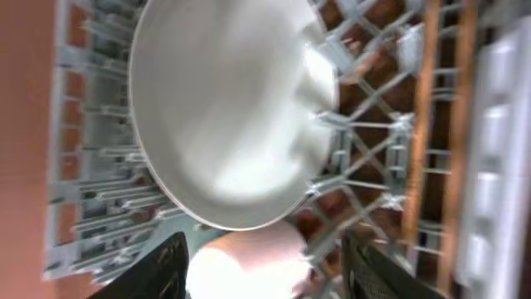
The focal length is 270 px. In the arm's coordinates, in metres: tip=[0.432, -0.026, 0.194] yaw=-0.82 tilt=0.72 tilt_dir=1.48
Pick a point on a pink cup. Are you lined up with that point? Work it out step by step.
Pink cup: pixel (248, 266)
Going straight down, the gripper lands at: (363, 195)
Error right in the image ≈ -0.060 m
Error up in the image ≈ -0.044 m
Image right, in the arm's axes = (cos(yaw), sin(yaw)) = (cos(-0.82), sin(-0.82)) = (0.682, -0.731)
Image up, in the arm's axes = (-sin(yaw), cos(yaw)) = (0.731, 0.682)
Move = error right × image right + error up × image up = -0.060 × (0.682, -0.731) + (-0.044) × (0.731, 0.682) = (-0.073, 0.014) m
Goal = tip + move = (0.432, -0.026) + (-0.073, 0.014) = (0.359, -0.012) m
Length of the move = √((-0.073)² + 0.014²) = 0.074 m
Lined up (within 0.02 m)? 0.074 ≥ 0.02, so no
